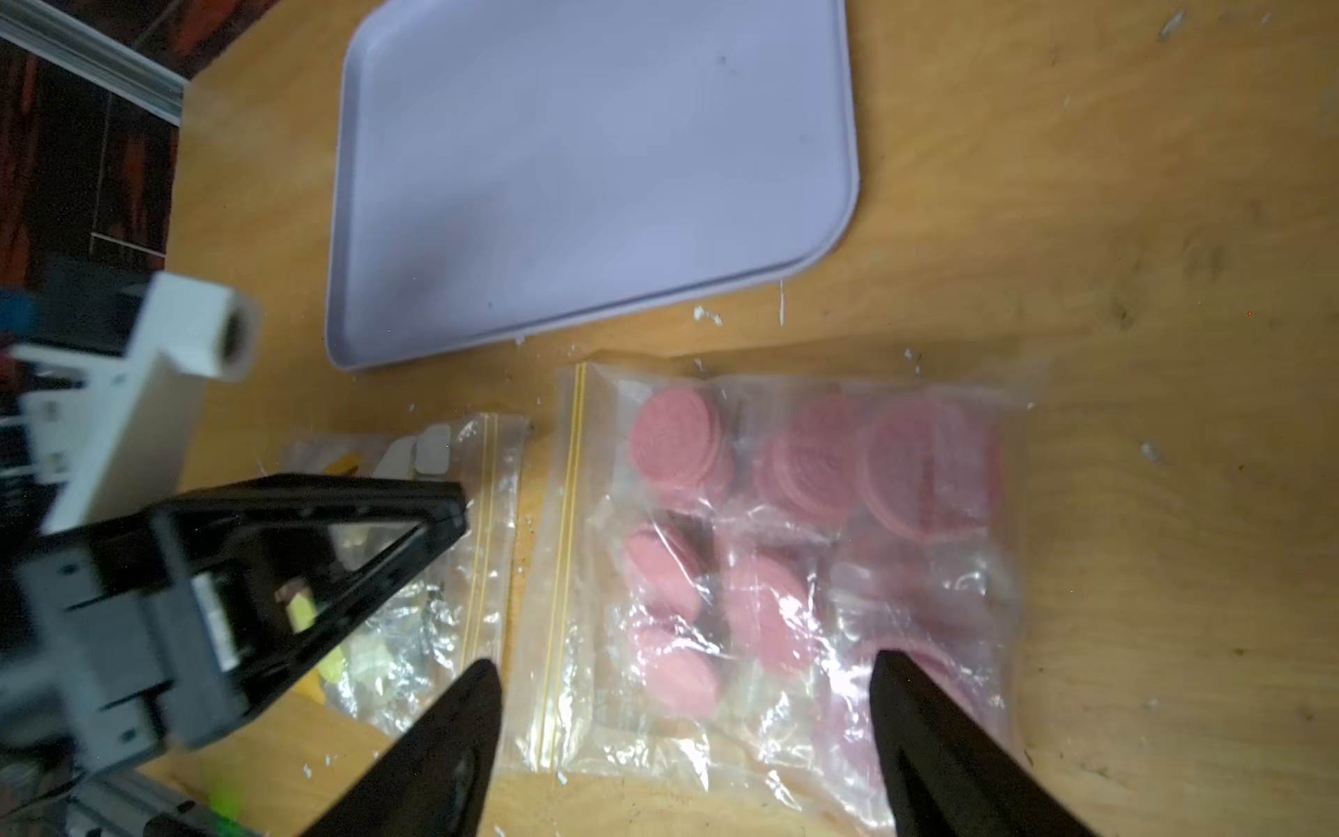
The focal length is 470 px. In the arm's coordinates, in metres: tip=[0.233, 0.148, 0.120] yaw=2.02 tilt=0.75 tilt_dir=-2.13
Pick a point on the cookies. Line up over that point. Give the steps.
Cookies: pixel (676, 439)
Going straight down, the gripper lands at: (782, 599)
Offset right in the image ≈ -0.044 m
Offset up in the image ≈ 0.056 m
Image right, in the arm's axes = (cos(yaw), sin(yaw)) = (cos(2.02), sin(2.02)) = (-0.434, 0.901)
Image up, in the arm's axes = (-sin(yaw), cos(yaw)) = (-0.901, -0.434)
Move = offset right × image right + offset up × image up = -0.044 × (-0.434, 0.901) + 0.056 × (-0.901, -0.434) = (-0.031, -0.064) m
New position = tip + move = (0.233, 0.148) + (-0.031, -0.064) = (0.202, 0.084) m
Length of the move = √((-0.031)² + (-0.064)²) = 0.071 m
Lined up before the move (within 0.02 m)? 0.071 ≥ 0.02, so no
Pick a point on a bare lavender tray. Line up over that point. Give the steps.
Bare lavender tray: pixel (581, 160)
Going straight down, the gripper lands at: (782, 599)
Offset right in the image ≈ -0.117 m
Offset up in the image ≈ 0.212 m
Image right, in the arm's axes = (cos(yaw), sin(yaw)) = (cos(2.02), sin(2.02)) = (-0.434, 0.901)
Image up, in the arm's axes = (-sin(yaw), cos(yaw)) = (-0.901, -0.434)
Move = offset right × image right + offset up × image up = -0.117 × (-0.434, 0.901) + 0.212 × (-0.901, -0.434) = (-0.140, -0.197) m
New position = tip + move = (0.233, 0.148) + (-0.140, -0.197) = (0.093, -0.049) m
Length of the move = √((-0.140)² + (-0.197)²) = 0.242 m
Lined up before the move (within 0.02 m)? 0.242 ≥ 0.02, so no
